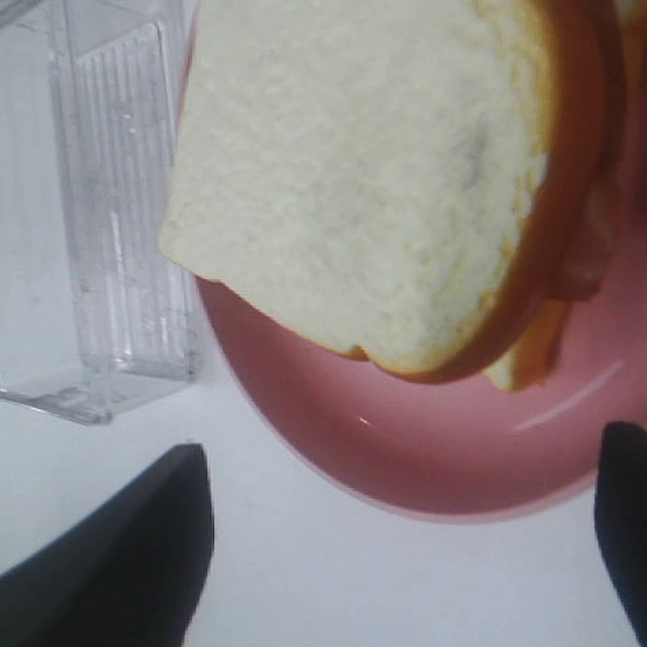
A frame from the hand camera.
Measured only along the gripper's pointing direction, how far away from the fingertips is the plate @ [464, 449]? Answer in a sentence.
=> The approach depth from the fingertips to the plate @ [464, 449] is about 0.083 m.
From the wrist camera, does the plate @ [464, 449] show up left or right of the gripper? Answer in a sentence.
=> To bring the tool in line with the plate @ [464, 449], nudge it right.
